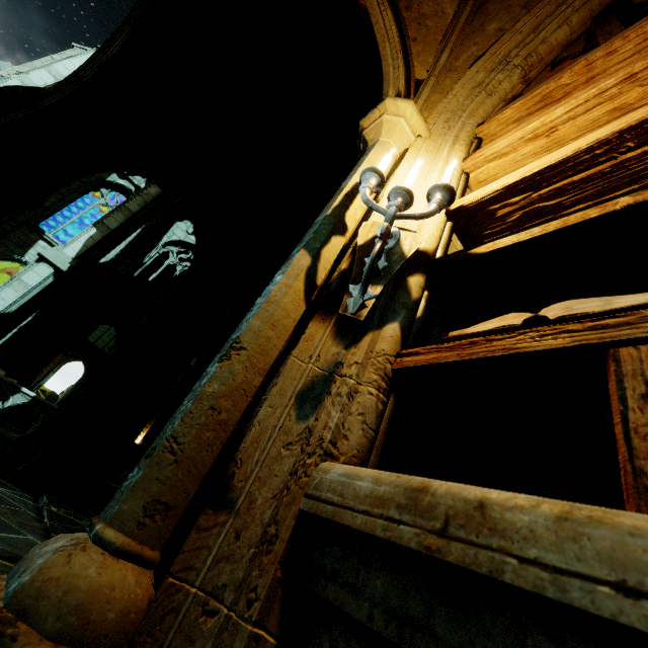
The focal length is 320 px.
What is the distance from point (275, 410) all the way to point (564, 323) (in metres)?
0.90

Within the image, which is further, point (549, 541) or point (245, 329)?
point (245, 329)

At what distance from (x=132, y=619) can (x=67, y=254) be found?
15238mm

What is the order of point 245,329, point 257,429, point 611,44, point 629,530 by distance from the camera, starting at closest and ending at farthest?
point 629,530, point 257,429, point 245,329, point 611,44

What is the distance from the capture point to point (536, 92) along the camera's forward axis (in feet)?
7.11

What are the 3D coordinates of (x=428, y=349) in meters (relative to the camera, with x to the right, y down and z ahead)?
(0.38, 0.09, 1.17)

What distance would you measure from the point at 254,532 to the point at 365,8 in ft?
13.1

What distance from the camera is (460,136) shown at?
2.39 meters

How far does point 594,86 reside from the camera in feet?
5.47

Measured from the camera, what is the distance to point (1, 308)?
10531 millimetres

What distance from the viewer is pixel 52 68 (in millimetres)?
17906

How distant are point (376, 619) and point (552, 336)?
0.79 metres

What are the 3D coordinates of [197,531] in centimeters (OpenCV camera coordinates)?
(-34, 56, 88)

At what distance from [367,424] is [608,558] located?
0.68m

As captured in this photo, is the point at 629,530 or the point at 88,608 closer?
the point at 629,530

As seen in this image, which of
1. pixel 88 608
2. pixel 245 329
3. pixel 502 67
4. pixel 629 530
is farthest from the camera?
pixel 502 67

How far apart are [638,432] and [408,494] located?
1.53 feet

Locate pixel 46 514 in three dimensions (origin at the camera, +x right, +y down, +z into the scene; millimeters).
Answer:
(-2371, 1628, 2764)

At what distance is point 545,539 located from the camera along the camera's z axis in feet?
1.68

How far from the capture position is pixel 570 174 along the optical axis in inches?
57.7

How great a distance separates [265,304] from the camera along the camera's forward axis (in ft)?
4.40

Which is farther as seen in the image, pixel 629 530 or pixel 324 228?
pixel 324 228

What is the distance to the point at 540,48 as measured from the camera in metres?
2.62
